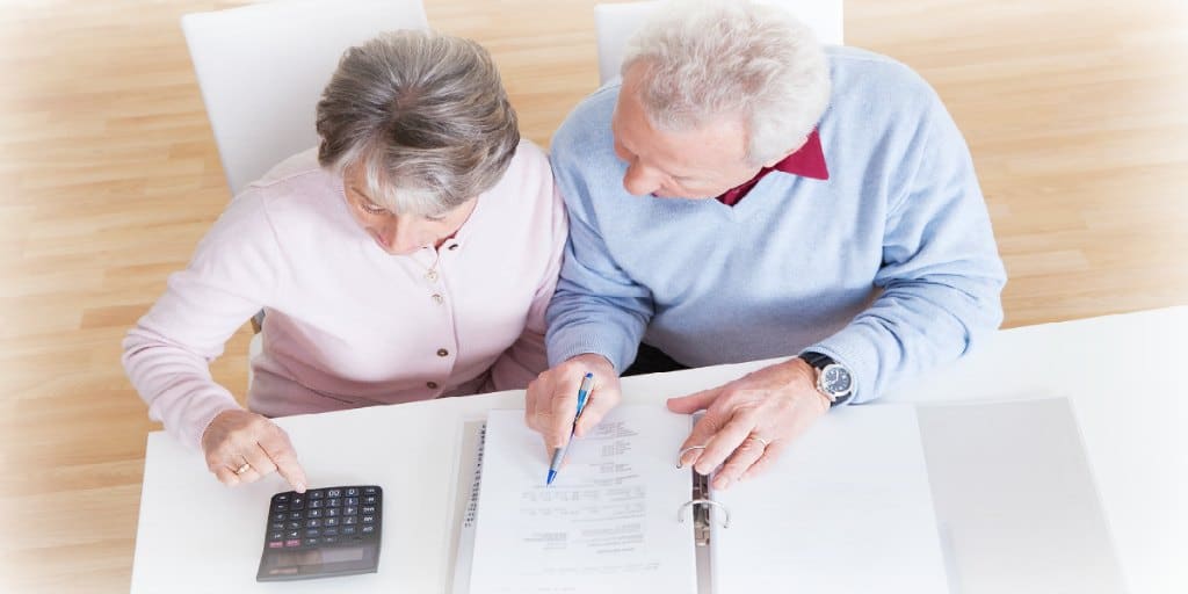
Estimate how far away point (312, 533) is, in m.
1.409
